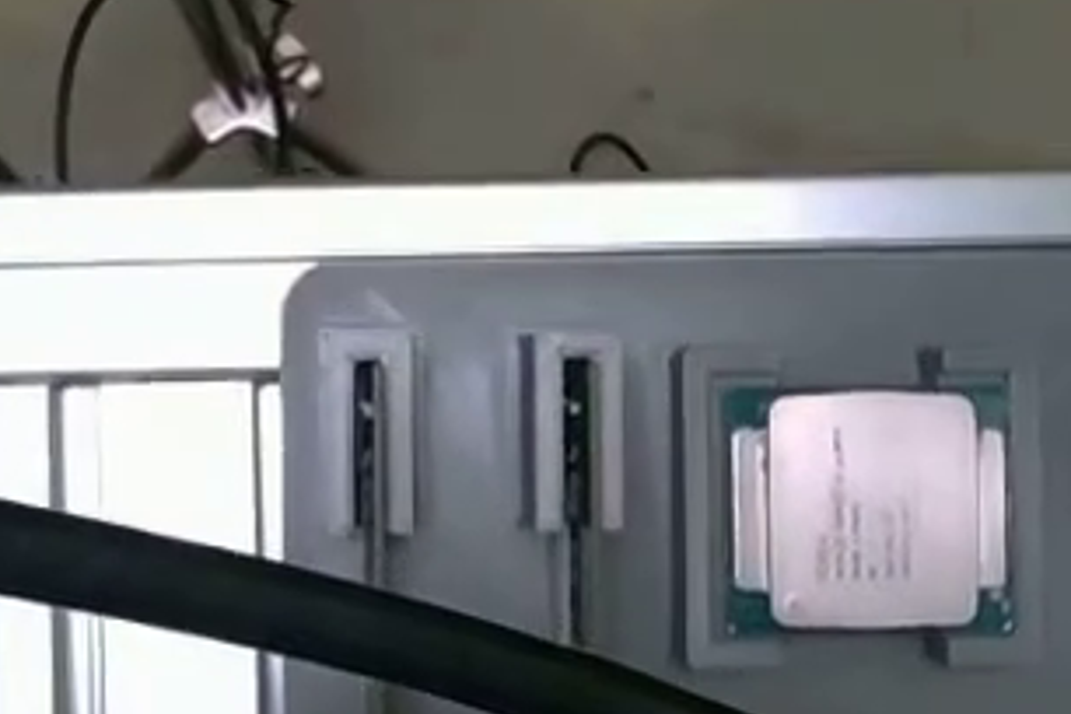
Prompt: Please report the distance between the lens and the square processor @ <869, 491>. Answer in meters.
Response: Maybe 0.245m.

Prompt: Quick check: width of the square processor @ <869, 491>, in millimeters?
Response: Around 49mm across.

